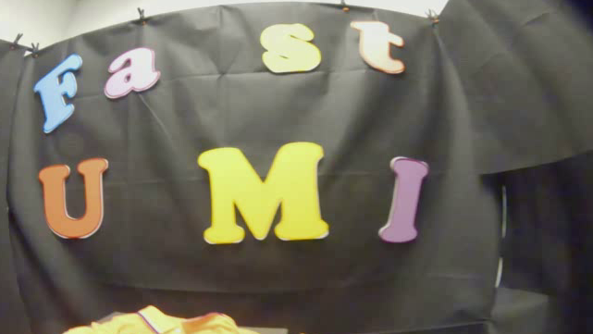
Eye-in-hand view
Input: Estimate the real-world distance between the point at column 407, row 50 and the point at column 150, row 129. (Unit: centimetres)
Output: My estimate is 96.6 cm.
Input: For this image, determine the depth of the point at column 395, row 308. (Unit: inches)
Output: Around 32.9 in.
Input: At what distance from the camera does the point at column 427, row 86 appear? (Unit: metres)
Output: About 0.956 m.
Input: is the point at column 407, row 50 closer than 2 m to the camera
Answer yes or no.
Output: Yes.
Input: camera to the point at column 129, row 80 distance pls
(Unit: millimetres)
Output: Depth: 888 mm.
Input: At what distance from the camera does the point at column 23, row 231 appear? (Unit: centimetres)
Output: Close to 71.4 cm.
